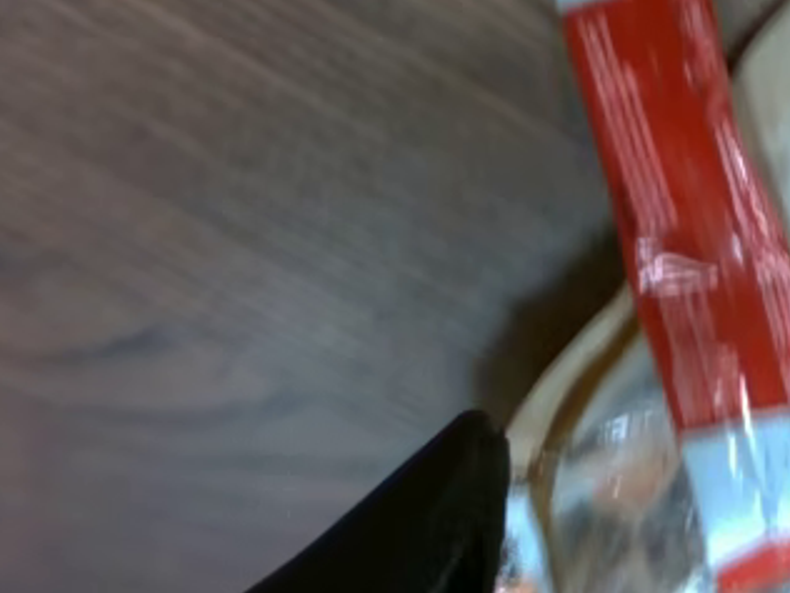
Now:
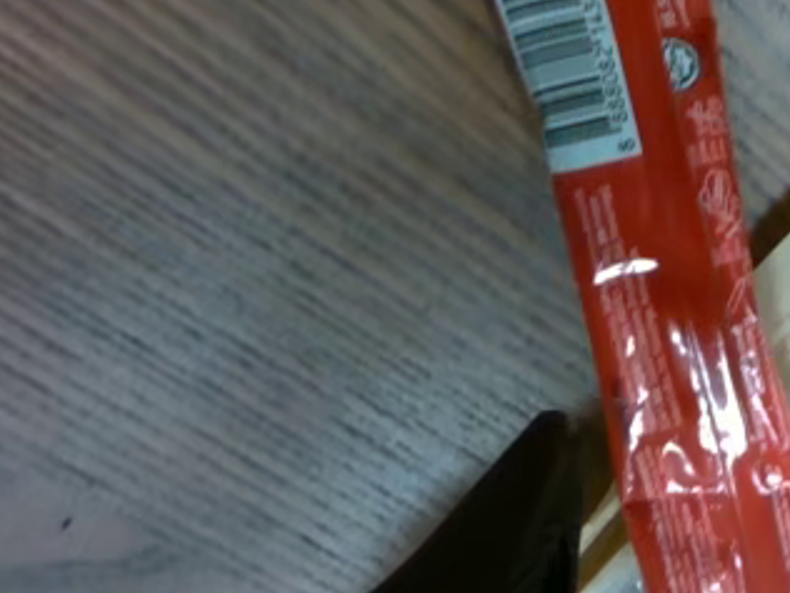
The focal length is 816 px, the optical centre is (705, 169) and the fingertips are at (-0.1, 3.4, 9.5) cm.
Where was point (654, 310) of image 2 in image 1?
[649, 125]
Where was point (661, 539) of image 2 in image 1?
[668, 330]
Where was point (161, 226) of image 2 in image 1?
[252, 136]
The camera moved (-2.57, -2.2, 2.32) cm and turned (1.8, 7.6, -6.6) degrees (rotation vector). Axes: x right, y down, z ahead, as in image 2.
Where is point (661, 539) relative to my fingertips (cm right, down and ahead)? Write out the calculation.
Same point in image 1: (668, 330)
Lens distortion: small
Corrected for the turn = (668, 330) rotated by (-1.8, -7.6, 6.6) degrees = (537, 348)
Parallax in y = 348 - 539 = -191 px
Pixels from centre = 348 - 169 = 179 px
Depth = (focal length * move down - pixels from centre * move ahead) / parallax = (816 * (-2.2) - 179 * 2.32) / (-191) = (-1795.2 - 415.28) / (-191) = -2210.48 / (-191) = 11.6 cm
Right of the camera = (x - centre x) * depth / focal length = (661 - 705) * 11.6 / 816 = -0.6 cm
Down from the camera = (y - centre y) * depth / focal length = (539 - 169) * 11.6 / 816 = 5.3 cm
From the fingertips = (right, down, depth) - fingertips = (-0.6, 5.3, 11.6) - (-0.1, 3.4, 9.5) = (-0.5, 1.9, 2.1) cm
If I closed now, would that point be between the fingertips? no
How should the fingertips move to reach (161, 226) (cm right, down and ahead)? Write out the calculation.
Same point in image 1: (252, 136)
Lens distortion: small
Corrected for the turn = (252, 136) rotated by (-1.8, -7.6, 6.6) degrees = (106, 97)
Parallax in y = 97 - 226 = -129 px
Pixels from centre = 97 - 169 = -72 px
Depth = (focal length * move down - pixels from centre * move ahead) / parallax = (816 * (-2.2) - (-72) * 2.32) / (-129) = (-1795.2 - (-167.04)) / (-129) = -1628.16 / (-129) = 12.6 cm
Right of the camera = (x - centre x) * depth / focal length = (161 - 705) * 12.6 / 816 = -8.4 cm
Down from the camera = (y - centre y) * depth / focal length = (226 - 169) * 12.6 / 816 = 0.9 cm
From the fingertips = (right, down, depth) - fingertips = (-8.4, 0.9, 12.6) - (-0.1, 3.4, 9.5) = (-8.3, -2.5, 3.1) cm
If I closed now, would that point be between the fingertips? no
